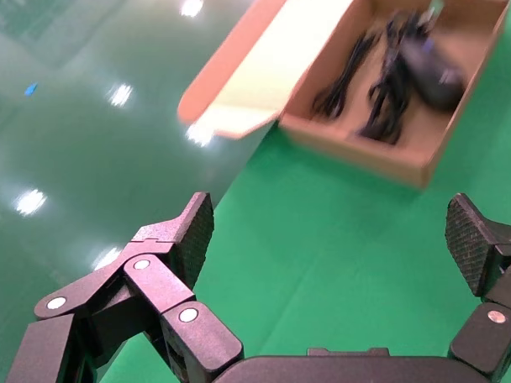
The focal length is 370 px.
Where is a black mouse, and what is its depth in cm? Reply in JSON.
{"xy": [436, 76], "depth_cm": 39.4}
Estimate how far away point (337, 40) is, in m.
0.476
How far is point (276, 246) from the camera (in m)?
0.416
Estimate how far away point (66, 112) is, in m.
0.687
